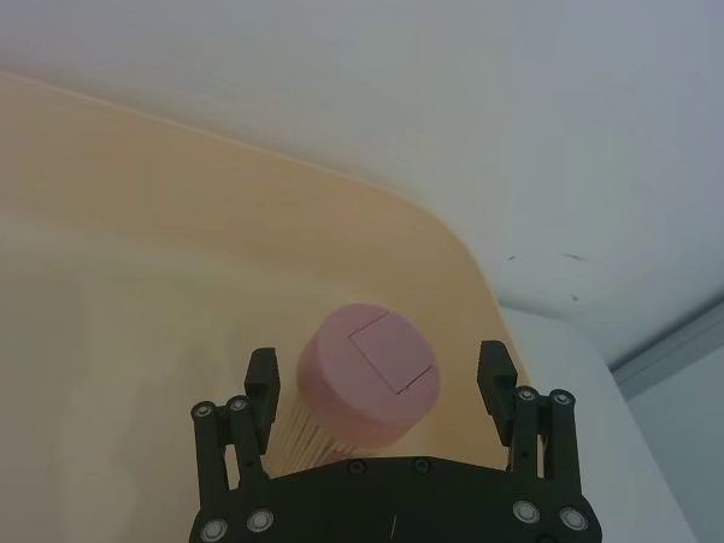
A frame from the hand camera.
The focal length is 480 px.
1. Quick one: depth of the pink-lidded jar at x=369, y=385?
5.9 inches
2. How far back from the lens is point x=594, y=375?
14.4 inches
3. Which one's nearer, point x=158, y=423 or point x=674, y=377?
point x=158, y=423
